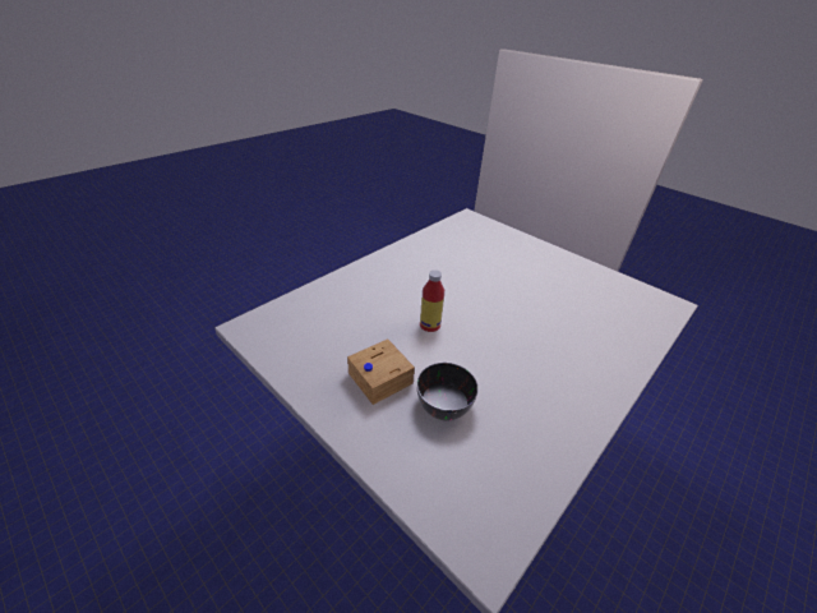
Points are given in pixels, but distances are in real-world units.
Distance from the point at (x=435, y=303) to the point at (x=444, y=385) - 20 cm
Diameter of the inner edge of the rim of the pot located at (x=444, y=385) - 12 cm
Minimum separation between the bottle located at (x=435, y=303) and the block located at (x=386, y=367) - 13 cm
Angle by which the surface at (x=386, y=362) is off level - 1 deg
